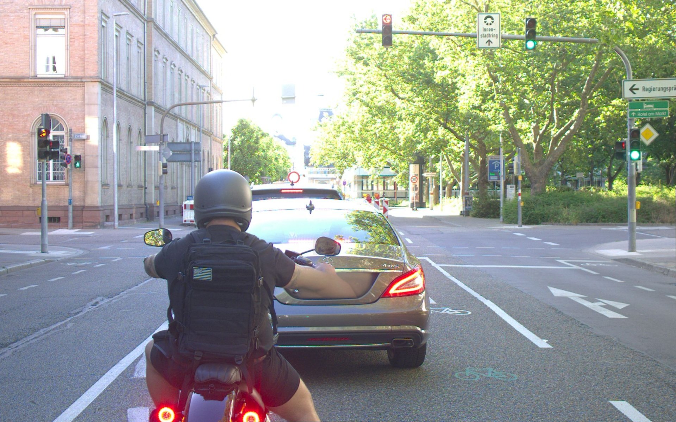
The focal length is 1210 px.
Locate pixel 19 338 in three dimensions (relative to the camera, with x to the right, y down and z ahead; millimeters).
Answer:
(-3400, 1405, 12969)

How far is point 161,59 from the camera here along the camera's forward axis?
60.7 metres

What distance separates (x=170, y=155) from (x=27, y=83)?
52.6 ft

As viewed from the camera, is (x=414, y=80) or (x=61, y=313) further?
(x=414, y=80)

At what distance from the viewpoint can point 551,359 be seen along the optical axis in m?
11.0

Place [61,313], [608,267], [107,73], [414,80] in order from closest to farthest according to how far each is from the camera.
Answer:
[61,313]
[608,267]
[107,73]
[414,80]

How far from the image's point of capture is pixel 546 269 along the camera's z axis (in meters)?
23.9

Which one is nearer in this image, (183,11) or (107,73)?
(107,73)

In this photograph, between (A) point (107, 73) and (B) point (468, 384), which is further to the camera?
(A) point (107, 73)

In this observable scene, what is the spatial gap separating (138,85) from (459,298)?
1582 inches

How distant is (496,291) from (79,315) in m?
6.49

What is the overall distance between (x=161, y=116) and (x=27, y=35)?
43.0 ft

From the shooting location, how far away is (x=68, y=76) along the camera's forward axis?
48.2 meters

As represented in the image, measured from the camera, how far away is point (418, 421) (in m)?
7.98

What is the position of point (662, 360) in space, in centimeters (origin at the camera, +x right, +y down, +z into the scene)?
(301, 141, 1113)

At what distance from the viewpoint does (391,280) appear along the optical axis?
932 centimetres

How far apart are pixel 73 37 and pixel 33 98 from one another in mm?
2928

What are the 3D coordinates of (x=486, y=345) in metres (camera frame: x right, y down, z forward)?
(1.49, 1.37, 11.96)

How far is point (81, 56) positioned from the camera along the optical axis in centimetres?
4829

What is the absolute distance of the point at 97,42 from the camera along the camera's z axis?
4825 centimetres

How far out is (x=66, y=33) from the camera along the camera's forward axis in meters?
48.6

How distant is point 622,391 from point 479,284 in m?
10.5

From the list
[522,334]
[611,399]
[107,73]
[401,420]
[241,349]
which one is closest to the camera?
[241,349]
